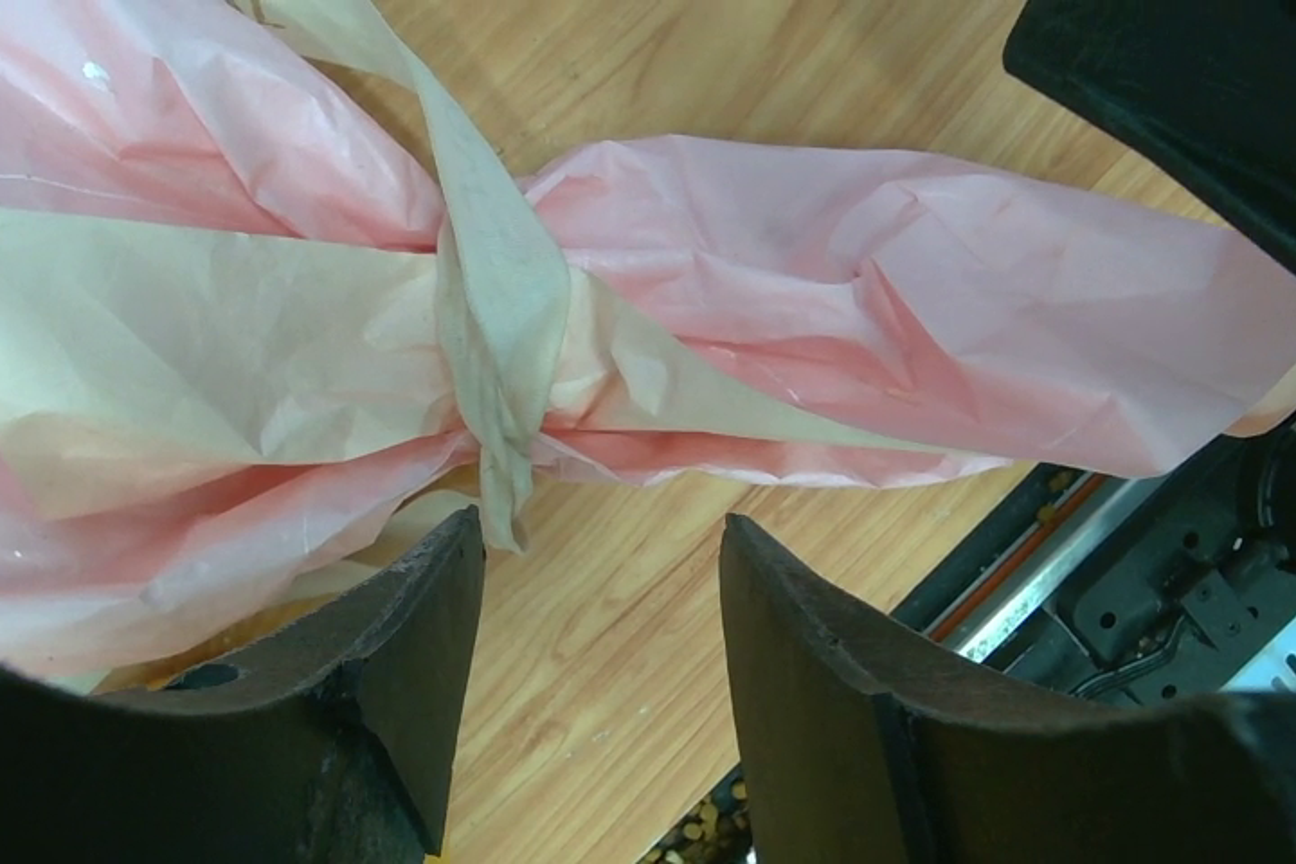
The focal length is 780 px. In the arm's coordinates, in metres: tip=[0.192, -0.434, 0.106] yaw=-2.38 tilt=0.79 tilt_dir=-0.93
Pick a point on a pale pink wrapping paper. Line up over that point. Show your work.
Pale pink wrapping paper: pixel (978, 310)
Spot straight below the gripper: (580, 492)
Gap right in the image ≈ 0.095 m
Gap up in the image ≈ 0.046 m
Image right, in the arm's axes = (cos(yaw), sin(yaw)) = (cos(-2.38), sin(-2.38)) = (-0.724, -0.690)
Image up, in the arm's axes = (-sin(yaw), cos(yaw)) = (0.690, -0.724)
Move = gap right · image right + gap up · image up = 0.095 · (-0.724, -0.690) + 0.046 · (0.690, -0.724) = (-0.037, -0.099) m
Target = tip + move = (0.192, -0.434) + (-0.037, -0.099) = (0.155, -0.533) m
Length of the move = √((-0.037)² + (-0.099)²) = 0.106 m
Lined up already (within 0.02 m)? 0.106 ≥ 0.02, so no
